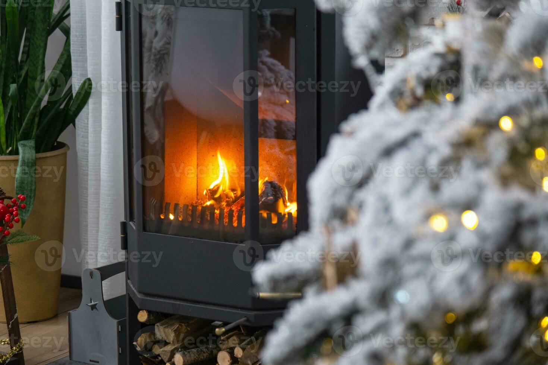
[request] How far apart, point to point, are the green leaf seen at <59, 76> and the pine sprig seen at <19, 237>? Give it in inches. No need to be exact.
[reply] Approx. 25 in.
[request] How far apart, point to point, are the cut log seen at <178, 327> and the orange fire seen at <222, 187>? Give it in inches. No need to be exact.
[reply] Approx. 16 in.
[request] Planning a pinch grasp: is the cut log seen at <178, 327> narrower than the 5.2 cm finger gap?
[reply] Nope.
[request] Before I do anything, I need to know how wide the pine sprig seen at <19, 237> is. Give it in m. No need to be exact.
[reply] Approx. 0.04 m.
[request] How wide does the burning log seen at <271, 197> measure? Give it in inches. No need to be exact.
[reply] Approx. 3 in.
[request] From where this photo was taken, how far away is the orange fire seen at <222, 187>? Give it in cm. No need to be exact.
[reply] Approx. 237 cm.
